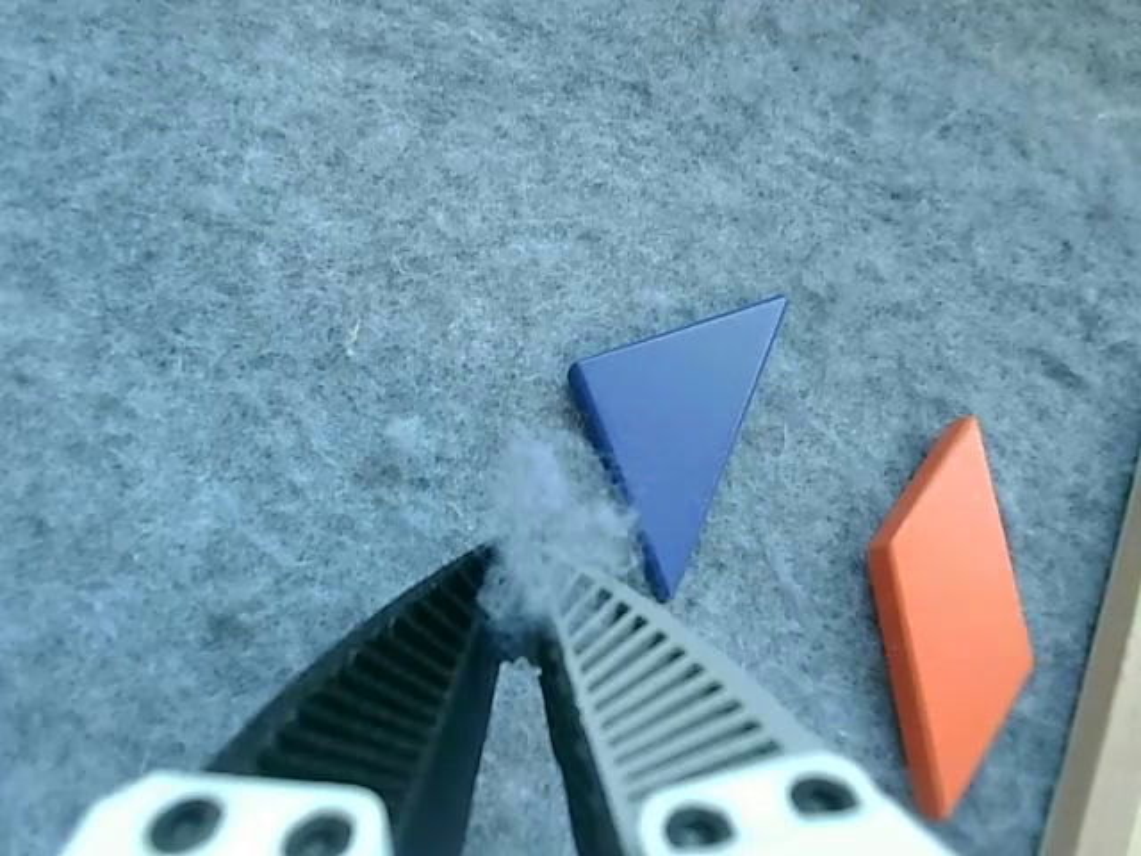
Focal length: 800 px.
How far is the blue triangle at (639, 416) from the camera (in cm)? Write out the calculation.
True span ≈ 3.1 cm
Opposite edges: (569, 390), (731, 451)
Apparent span = √((731 − 569)² + (451 − 390)²) = 173 px
Distance = focal length × true span / apparent span = 800 × 3.1 / 173 = 14.3 cm
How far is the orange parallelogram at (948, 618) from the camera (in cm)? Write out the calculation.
True span ≈ 2.7 cm
Opposite edges: (879, 633), (1022, 604)
Apparent span = √((1022 − 879)² + (633 − 604)²) = 146 px
Distance = focal length × true span / apparent span = 800 × 2.7 / 146 = 14.8 cm
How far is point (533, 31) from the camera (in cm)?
17.1
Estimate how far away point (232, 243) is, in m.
0.150
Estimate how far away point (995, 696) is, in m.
0.142
